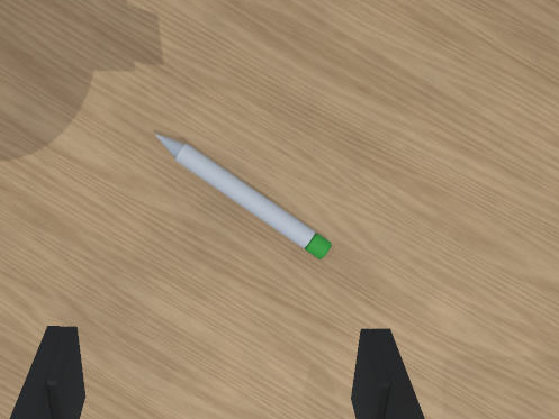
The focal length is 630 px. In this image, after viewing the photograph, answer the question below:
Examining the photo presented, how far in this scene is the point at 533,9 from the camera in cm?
32.2

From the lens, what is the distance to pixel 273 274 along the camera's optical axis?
0.303 m

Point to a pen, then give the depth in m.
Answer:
[248, 198], 0.295 m

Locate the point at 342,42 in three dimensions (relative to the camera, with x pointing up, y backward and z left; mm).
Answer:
(82, -314, -30)

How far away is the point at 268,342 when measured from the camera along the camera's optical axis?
0.300 meters

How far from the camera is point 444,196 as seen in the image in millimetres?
312

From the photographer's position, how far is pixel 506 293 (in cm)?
31.1

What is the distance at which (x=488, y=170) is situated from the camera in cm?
31.5

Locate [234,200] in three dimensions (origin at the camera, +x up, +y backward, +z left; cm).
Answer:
(0.4, -29.8, 2.2)

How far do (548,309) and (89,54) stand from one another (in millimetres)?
254

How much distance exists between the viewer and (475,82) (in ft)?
1.041

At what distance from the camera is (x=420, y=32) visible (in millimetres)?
317
